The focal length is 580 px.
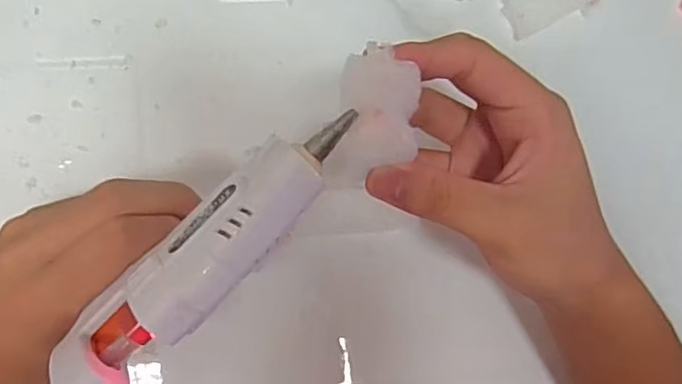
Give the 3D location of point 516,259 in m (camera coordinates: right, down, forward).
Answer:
(0.072, 0.028, 0.238)

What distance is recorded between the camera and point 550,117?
0.234 meters

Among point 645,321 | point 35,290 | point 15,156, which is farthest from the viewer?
point 15,156

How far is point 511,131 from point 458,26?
0.141 meters

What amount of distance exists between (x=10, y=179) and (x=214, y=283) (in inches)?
7.19

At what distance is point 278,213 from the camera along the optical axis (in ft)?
0.655

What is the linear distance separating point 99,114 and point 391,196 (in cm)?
18.6

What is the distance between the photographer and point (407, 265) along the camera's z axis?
33.9cm

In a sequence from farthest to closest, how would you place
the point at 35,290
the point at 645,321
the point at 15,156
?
the point at 15,156 → the point at 645,321 → the point at 35,290

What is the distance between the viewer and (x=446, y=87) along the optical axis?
273 mm

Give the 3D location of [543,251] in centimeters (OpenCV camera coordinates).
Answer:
(8.3, 2.5, 23.9)

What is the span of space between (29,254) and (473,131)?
0.194m

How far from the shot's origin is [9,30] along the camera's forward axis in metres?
0.320

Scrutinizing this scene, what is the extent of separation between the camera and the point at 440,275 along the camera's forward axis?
0.340m

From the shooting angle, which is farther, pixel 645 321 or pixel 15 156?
pixel 15 156

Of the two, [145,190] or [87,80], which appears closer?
[145,190]

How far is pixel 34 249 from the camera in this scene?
21.6 cm

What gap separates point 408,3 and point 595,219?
178 millimetres

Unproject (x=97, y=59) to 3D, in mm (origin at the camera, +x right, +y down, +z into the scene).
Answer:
(-137, -74, 327)

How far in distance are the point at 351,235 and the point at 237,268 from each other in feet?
0.477

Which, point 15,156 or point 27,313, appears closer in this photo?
point 27,313

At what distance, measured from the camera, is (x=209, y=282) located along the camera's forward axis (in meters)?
0.192

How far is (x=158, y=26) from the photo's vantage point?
1.105 feet
